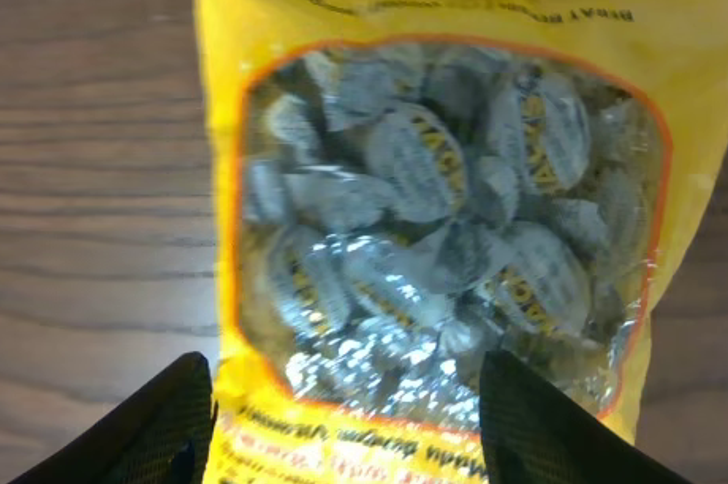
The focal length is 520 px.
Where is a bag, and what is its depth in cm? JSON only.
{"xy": [475, 97], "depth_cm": 9.4}
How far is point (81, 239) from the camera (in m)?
0.15
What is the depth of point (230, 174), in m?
0.11
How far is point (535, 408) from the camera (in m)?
0.07
